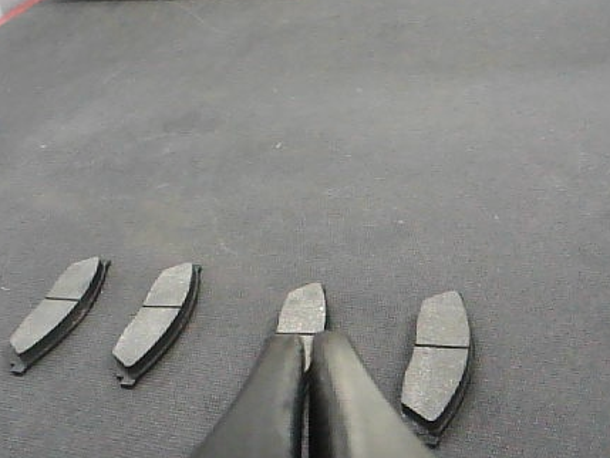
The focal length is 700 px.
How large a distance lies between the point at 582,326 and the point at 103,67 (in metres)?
0.72

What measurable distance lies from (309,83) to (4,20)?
70.5 cm

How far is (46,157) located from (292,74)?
0.28 m

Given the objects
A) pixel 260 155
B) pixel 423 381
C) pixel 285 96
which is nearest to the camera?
pixel 423 381

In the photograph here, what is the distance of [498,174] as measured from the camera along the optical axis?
577mm

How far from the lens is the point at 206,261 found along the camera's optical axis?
0.56 m

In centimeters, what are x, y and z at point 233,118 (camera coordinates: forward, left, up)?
(74.5, 7.6, 11.7)

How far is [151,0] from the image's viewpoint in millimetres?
1138

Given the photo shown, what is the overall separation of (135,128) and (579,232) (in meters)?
0.48

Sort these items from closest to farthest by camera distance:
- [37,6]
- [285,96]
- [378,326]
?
1. [378,326]
2. [285,96]
3. [37,6]

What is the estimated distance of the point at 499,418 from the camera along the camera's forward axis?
396 millimetres

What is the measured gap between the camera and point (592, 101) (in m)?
0.64

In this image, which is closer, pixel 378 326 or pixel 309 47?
pixel 378 326

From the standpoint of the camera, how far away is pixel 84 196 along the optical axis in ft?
2.21

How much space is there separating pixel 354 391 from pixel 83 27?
3.631 ft

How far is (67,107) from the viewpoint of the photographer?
2.798 feet

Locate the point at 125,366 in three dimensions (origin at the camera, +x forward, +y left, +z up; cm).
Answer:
(46.6, 11.8, -9.0)

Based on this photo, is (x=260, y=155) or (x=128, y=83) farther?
(x=128, y=83)

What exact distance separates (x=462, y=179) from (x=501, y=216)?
0.196ft

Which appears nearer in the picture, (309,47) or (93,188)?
(93,188)

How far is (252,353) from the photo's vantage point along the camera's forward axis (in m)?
0.47

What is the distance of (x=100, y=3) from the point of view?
1.18 metres

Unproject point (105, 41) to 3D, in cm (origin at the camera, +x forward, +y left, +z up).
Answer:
(101.6, 28.9, 27.1)
